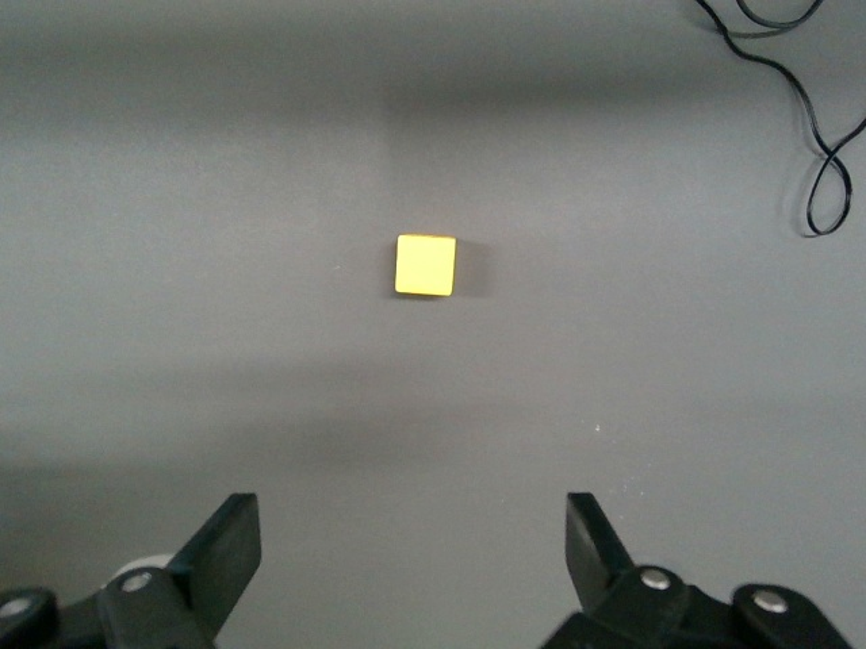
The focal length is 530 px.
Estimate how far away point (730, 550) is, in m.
0.551
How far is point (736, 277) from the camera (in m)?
0.497
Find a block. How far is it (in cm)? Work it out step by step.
Pixel: (425, 256)
Edge pixels: (423, 293), (427, 235)
Apparent size = sqrt((427 - 423)^2 + (293 - 235)^2) = 58 px
Real size: about 5.1 cm
Depth = focal length * real size / apparent size = 530 * 5.1 / 58 = 46.6 cm
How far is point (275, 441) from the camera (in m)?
0.554
